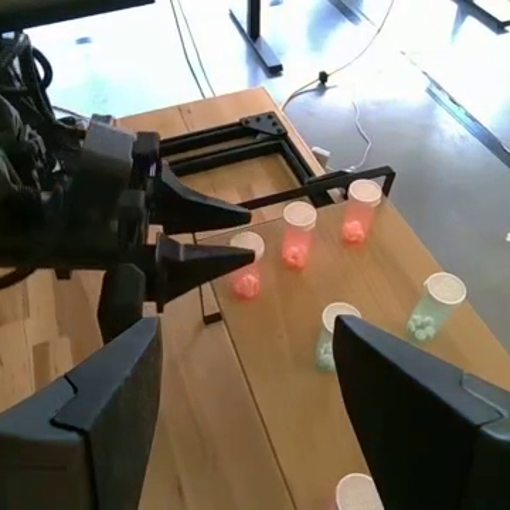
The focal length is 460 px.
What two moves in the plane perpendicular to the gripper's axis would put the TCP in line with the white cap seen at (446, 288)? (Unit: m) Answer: 0.153 to the right; 0.078 down
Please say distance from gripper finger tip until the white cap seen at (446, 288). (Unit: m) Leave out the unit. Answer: 0.260
